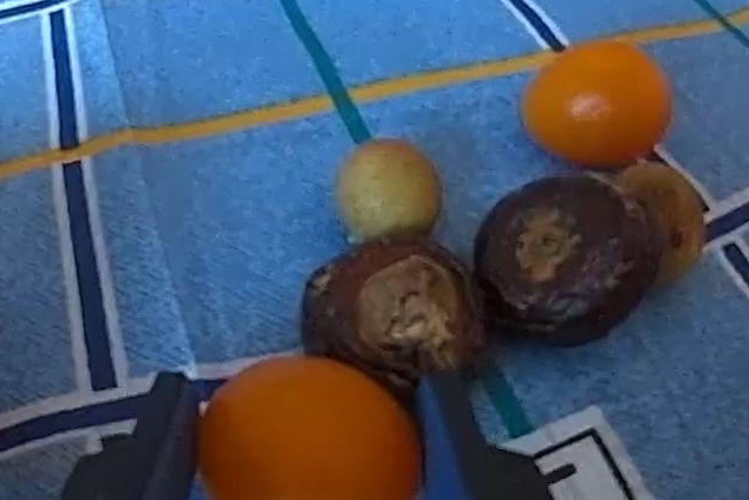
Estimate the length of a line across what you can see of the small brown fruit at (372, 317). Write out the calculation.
Actual size ≈ 3.4 cm
Edge pixels: (301, 320), (480, 314)
Size in the image = √((480 - 301)² + (320 - 314)²) = 179 px
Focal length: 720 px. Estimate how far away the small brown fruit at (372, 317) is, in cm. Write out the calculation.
Depth = focal length · actual size / size in the image = 720 · 3.4 / 179 = 13.7 cm
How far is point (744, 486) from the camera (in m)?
0.123
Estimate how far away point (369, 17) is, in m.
0.233
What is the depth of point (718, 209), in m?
0.174
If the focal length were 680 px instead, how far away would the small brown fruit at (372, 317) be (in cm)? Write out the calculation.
Depth = focal length · actual size / size in the image = 680 · 3.4 / 179 = 12.9 cm
